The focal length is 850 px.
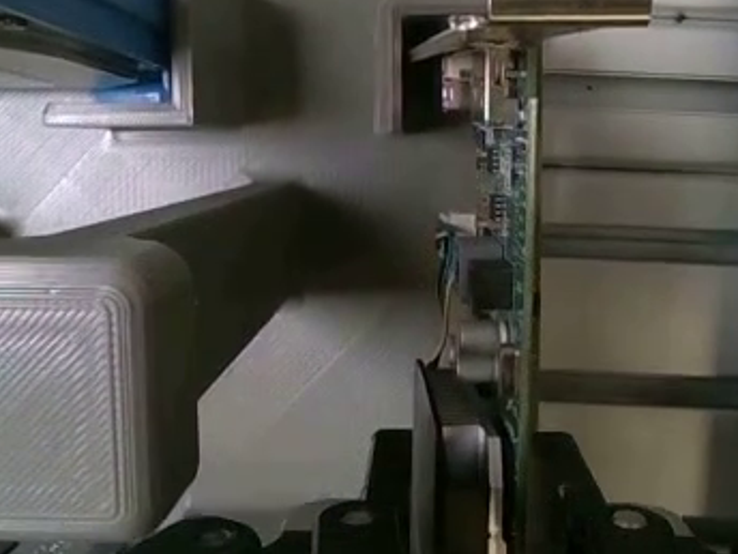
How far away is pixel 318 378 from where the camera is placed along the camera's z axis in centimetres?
22.7

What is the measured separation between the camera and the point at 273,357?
0.23 meters

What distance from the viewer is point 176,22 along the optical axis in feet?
0.58

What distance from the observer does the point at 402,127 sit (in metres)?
0.18

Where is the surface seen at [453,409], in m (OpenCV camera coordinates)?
(0.016, 0.024, 0.156)

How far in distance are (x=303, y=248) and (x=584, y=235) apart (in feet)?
0.24

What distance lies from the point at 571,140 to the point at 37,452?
0.17 metres

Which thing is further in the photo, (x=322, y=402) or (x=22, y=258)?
(x=322, y=402)

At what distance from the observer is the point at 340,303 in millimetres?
224

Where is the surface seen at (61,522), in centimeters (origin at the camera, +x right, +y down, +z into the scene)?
(-3.0, 2.4, 8.6)

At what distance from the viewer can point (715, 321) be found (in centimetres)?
22.2

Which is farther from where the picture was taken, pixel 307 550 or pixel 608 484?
pixel 608 484

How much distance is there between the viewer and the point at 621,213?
8.68 inches

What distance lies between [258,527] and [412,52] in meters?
0.13

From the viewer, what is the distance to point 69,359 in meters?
0.08

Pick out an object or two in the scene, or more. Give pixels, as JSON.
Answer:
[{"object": "gpu", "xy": [515, 190]}]

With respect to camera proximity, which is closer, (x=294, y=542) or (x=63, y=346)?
(x=63, y=346)

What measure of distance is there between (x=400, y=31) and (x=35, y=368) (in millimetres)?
114
